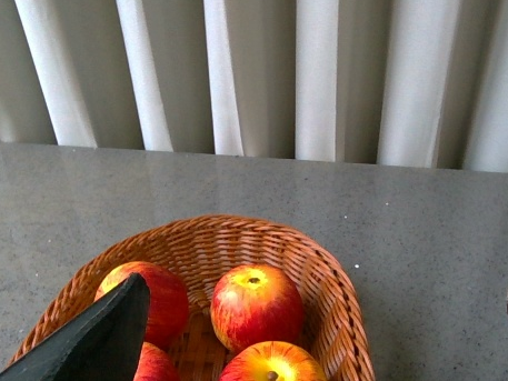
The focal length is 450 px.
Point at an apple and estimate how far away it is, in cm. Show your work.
Position in the image: (256, 307)
Edges: (210, 314), (300, 296)
Size in the image = √((300 − 210)² + (314 − 296)²) = 92 px
Physical size ≈ 7.0 cm
Distance = focal length × physical size ÷ size in the image = 450 × 7.0 ÷ 92 = 34.2 cm
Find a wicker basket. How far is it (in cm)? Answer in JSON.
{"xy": [199, 248], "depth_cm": 42.7}
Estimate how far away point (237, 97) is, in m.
0.624
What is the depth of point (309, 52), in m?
0.587
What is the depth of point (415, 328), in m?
0.405
